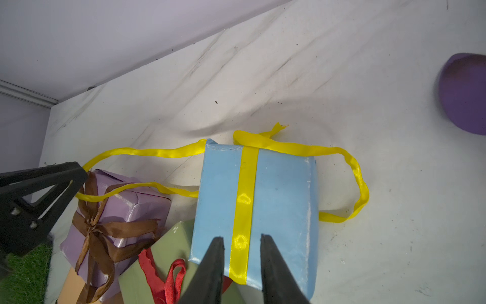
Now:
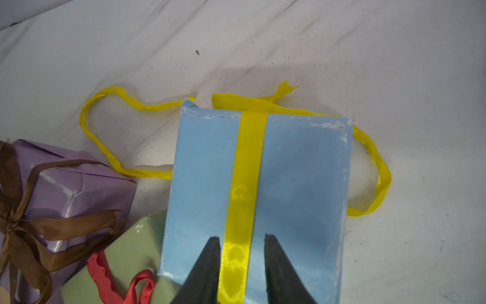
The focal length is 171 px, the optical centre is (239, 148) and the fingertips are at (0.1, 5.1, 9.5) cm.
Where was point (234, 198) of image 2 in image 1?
[240, 202]
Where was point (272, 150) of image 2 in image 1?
[262, 171]
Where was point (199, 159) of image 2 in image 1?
[216, 178]
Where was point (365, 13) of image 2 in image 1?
[334, 69]
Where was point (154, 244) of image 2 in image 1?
[186, 241]
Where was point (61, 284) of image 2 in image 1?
[118, 274]
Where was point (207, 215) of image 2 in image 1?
[222, 216]
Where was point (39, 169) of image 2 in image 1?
[110, 189]
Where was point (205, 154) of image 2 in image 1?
[220, 175]
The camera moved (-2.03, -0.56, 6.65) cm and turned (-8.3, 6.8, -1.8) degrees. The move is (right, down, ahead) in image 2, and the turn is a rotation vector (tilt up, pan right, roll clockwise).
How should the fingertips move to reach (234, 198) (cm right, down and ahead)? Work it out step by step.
Match in image 1: (240, 202)
Lens distortion: small, but non-square pixels can throw off triangulation
Depth by eye ≈ 12.2 cm
Right of the camera ≈ -0.4 cm
Down from the camera ≈ 3.3 cm
Offset = (right, down, depth) − fingertips = (-0.4, 3.3, 12.2) − (0.1, 5.1, 9.5) = (-0.5, -1.8, 2.7) cm
Would closing now pinch that exact spot? no
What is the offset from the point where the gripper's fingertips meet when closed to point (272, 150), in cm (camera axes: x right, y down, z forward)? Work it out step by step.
Match in image 1: (262, 171)
Lens distortion: small
Corrected for the turn = (262, 171) rotated by (8.3, -6.8, 1.8) degrees = (241, 146)
Shift in x = 241 − 272 = -31 px
Pixels from centre = 241 − 239 = 2 px
Depth = (focal length × move right − pixels from centre × move ahead) / shift = (171 × (-2.03) − 2 × 6.65) / (-31) = (-347.13 − 13.3) / (-31) = -360.43 / (-31) = 11.6 cm
Right of the camera = (x − centre x) × depth / focal length = (272 − 239) × 11.6 / 171 = 2.2 cm
Down from the camera = (y − centre y) × depth / focal length = (150 − 148) × 11.6 / 171 = 0.1 cm
Offset = (right, down, depth) − fingertips = (2.2, 0.1, 11.6) − (0.1, 5.1, 9.5) = (2.1, -5.0, 2.1) cm
Would closing now pinch that exact spot? no
